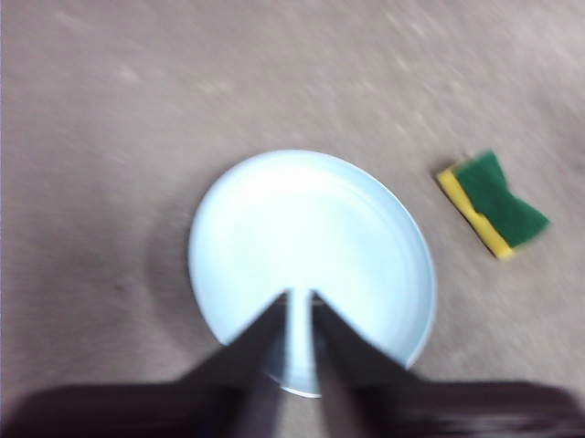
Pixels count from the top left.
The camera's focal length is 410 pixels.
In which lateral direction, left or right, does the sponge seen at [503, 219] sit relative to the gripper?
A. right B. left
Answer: A.
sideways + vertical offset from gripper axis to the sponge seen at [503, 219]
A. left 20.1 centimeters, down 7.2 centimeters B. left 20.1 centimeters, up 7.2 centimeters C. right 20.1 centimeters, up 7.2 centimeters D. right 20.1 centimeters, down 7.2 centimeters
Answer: D.
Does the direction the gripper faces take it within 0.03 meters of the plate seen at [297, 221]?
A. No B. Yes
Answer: A.
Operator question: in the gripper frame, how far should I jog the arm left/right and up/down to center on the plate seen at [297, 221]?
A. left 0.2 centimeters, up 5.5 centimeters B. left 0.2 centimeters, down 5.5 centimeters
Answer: B.
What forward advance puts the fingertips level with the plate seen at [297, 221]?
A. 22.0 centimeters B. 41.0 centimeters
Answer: A.
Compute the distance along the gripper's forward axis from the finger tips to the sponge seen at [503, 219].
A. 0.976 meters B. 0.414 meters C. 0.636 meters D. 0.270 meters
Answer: D.
